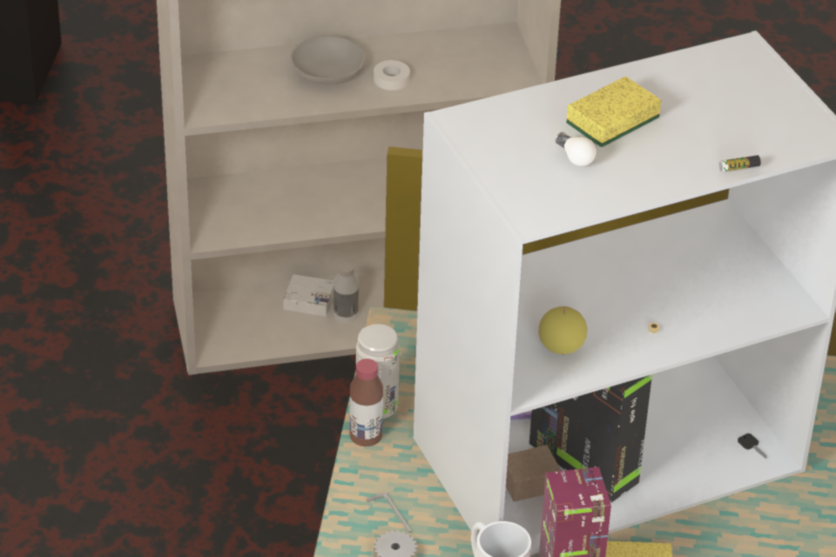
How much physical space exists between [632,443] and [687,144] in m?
0.476

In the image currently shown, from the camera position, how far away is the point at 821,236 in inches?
122.95

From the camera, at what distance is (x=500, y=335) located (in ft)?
9.696

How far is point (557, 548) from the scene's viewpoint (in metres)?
3.053

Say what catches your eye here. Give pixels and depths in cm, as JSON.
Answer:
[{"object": "bottle", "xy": [366, 405], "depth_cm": 331.3}, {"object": "sponge", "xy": [613, 111], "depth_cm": 297.1}]

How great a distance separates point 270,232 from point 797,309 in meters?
1.444

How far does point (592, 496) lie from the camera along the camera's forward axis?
3.027m

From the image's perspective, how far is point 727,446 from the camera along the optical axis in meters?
3.376

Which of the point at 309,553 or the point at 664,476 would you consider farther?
the point at 309,553

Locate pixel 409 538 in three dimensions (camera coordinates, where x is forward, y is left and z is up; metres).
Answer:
(3.207, 0.011, -0.349)

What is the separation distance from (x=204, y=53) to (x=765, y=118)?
1.556 metres

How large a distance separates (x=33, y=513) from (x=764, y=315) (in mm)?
1617

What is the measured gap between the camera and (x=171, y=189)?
4.389 meters

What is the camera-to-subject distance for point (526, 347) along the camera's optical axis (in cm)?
310.1

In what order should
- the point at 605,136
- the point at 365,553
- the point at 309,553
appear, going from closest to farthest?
the point at 605,136
the point at 365,553
the point at 309,553

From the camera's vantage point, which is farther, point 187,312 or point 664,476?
point 187,312

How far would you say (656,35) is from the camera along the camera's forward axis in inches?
213.05

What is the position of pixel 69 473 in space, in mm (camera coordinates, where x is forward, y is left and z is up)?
(4324, 631, -352)
